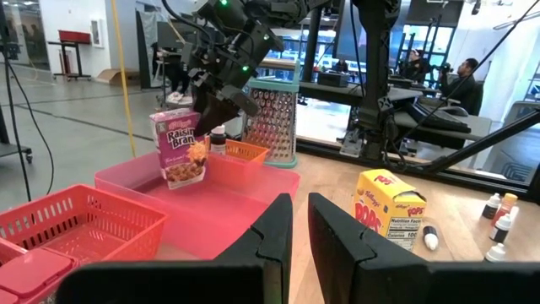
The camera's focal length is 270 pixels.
Input: Where's the box at (180, 150) relative to the claw, left or right? Return JSON.
Output: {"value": "left"}
Input: Forward distance along the gripper's pointing direction, fingertips to the box at (180, 150), in mm? Return JSON.
Output: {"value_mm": 315}
